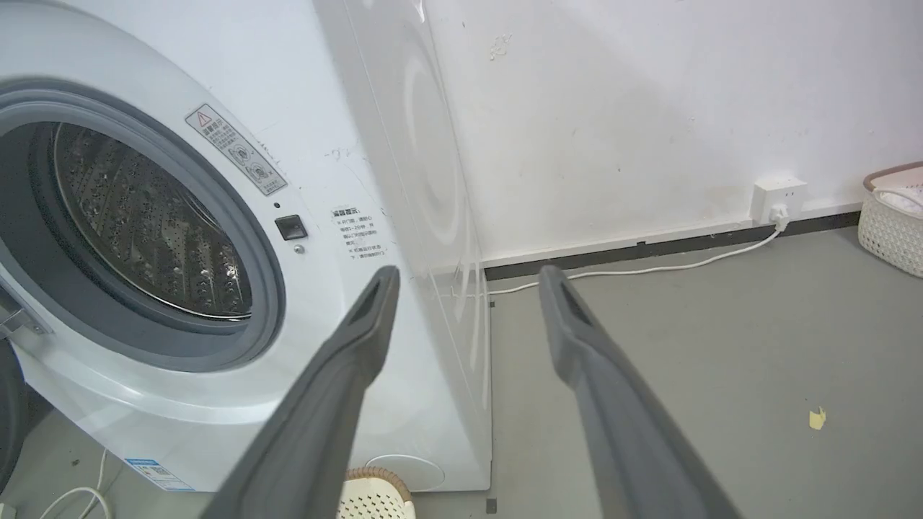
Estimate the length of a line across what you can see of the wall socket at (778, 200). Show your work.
Physical size ≈ 10.8 cm
Edges: (752, 200), (803, 200)
Size in pixels = 803 − 752 = 51 px
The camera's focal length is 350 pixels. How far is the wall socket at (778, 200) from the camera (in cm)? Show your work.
Depth = focal length × physical size / size in pixels = 350 × 10.8 / 51 = 74.1 cm
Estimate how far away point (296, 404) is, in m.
0.066
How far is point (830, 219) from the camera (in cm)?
80.6
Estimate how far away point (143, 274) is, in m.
0.507
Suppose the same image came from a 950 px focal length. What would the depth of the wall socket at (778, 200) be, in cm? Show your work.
Depth = focal length × physical size / size in pixels = 950 × 10.8 / 51 = 201.2 cm
